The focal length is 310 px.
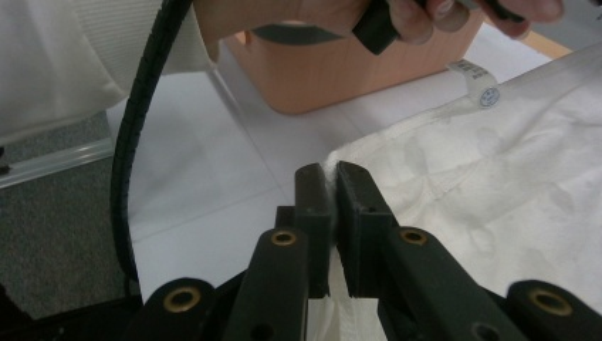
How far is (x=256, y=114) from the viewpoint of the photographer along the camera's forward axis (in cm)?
28.9

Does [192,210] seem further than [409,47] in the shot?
No

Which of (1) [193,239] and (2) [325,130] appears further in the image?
(2) [325,130]

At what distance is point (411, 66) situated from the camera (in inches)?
12.16

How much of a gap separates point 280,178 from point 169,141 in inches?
4.03

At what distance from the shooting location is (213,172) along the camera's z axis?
0.243 metres

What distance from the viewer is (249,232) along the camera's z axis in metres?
0.212

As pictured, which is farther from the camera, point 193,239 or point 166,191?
point 166,191

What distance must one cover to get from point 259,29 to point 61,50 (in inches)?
4.82

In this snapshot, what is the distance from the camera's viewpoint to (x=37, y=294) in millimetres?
798

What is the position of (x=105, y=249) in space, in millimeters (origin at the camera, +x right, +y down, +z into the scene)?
(-562, 230, 886)

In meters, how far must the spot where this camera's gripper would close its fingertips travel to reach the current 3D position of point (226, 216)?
0.126

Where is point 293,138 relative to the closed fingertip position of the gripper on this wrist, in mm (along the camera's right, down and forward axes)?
(-15, -34, 158)

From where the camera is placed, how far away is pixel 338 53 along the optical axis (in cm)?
24.9

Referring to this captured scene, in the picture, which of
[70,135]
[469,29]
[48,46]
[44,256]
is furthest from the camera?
[70,135]

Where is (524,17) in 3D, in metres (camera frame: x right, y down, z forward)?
(0.105, -0.071, 0.143)

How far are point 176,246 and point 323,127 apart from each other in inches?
6.18

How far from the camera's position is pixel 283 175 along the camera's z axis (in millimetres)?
245

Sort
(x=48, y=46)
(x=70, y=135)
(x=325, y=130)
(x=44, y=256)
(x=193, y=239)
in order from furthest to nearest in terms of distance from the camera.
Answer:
1. (x=70, y=135)
2. (x=44, y=256)
3. (x=325, y=130)
4. (x=193, y=239)
5. (x=48, y=46)

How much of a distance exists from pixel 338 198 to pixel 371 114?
21.8cm

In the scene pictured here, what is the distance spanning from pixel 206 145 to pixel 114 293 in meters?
0.772

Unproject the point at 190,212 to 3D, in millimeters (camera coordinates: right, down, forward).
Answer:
(-78, 30, 220)

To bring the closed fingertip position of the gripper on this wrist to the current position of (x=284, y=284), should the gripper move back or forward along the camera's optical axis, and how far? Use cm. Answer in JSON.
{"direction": "back", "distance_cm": 5.5}

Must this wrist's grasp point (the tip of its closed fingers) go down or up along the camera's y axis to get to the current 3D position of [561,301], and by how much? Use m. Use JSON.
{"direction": "down", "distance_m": 0.017}

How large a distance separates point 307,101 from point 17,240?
105.7 cm

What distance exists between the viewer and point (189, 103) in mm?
296

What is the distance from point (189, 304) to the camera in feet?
0.181
